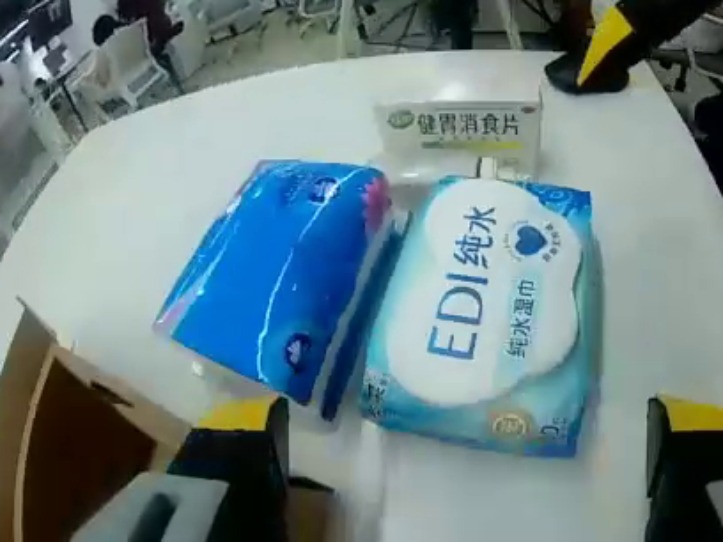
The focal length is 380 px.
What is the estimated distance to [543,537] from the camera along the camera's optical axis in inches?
5.02

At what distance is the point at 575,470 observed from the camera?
0.140m

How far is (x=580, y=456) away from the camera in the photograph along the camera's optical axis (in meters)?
0.143

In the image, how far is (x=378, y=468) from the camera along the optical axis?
17.3cm

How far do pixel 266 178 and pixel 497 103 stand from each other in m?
0.155

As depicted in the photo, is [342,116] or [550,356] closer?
[550,356]

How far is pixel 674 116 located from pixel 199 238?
46.9cm

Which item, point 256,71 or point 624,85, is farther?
point 256,71

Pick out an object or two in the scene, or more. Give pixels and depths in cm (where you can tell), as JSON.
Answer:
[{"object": "wet wipes pack", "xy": [484, 314], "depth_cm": 14.1}, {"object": "brown cardboard shoe box", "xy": [68, 456]}, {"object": "blue tissue pack", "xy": [280, 270], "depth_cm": 17.9}]

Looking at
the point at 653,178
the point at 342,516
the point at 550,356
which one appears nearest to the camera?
the point at 550,356

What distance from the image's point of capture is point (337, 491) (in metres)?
0.172

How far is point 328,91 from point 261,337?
1.131ft

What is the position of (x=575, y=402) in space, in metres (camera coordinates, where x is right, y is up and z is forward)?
(0.080, -0.054, 0.122)

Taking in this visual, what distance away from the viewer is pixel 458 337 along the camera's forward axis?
140 millimetres

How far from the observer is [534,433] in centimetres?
12.4

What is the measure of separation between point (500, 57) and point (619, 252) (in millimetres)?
305

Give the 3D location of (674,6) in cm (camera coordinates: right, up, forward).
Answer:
(12.9, 11.8, 8.7)

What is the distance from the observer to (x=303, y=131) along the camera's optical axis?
36.7 cm
